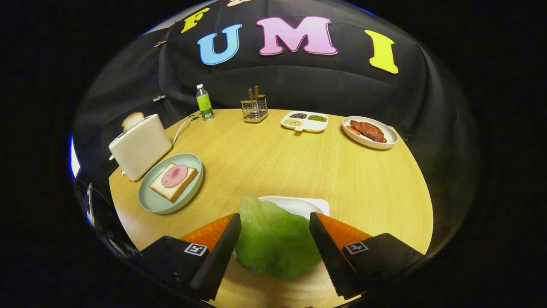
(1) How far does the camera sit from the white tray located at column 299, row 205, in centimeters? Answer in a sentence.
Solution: Relative to the camera, the white tray located at column 299, row 205 sits at a depth of 21.4 centimeters.
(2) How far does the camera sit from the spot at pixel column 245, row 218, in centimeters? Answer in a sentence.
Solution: Relative to the camera, the spot at pixel column 245, row 218 sits at a depth of 15.6 centimeters.
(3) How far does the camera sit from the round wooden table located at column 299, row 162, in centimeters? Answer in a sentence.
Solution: Relative to the camera, the round wooden table located at column 299, row 162 sits at a depth of 31.3 centimeters.
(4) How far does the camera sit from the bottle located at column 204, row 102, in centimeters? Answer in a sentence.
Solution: Relative to the camera, the bottle located at column 204, row 102 sits at a depth of 55.6 centimeters.
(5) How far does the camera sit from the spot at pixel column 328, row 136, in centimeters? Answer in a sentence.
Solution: Relative to the camera, the spot at pixel column 328, row 136 sits at a depth of 40.8 centimeters.
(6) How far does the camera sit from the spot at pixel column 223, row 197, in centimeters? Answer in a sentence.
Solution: Relative to the camera, the spot at pixel column 223, row 197 sits at a depth of 24.0 centimeters.
